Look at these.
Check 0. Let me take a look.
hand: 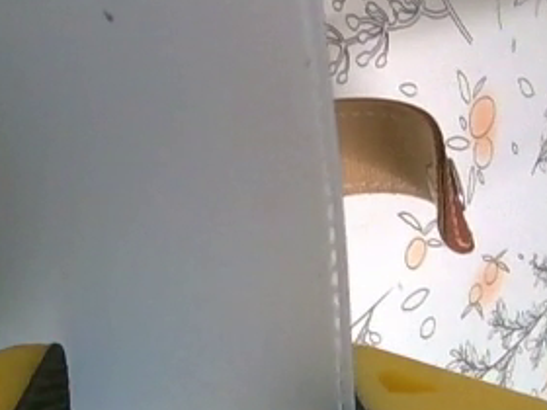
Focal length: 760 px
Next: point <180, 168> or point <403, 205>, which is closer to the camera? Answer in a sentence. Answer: Point <180, 168> is nearer.
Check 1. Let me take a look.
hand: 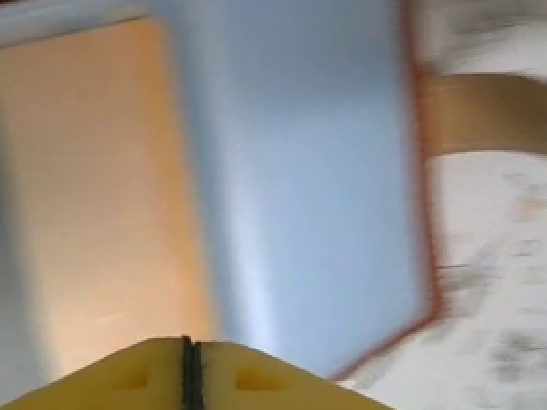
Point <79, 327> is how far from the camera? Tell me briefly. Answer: About 5.5 inches from the camera.
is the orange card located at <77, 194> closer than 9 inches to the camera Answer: Yes.
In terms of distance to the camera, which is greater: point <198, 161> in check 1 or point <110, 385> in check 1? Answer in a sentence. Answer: It would be point <198, 161> in check 1.
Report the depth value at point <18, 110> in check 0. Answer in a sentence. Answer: The camera is 3.2 inches from point <18, 110> in check 0.
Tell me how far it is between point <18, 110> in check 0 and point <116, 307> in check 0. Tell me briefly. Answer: ~1.0 inches
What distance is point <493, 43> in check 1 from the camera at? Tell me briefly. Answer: Approximately 8.9 inches.
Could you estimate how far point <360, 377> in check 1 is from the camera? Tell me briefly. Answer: 8.2 inches.
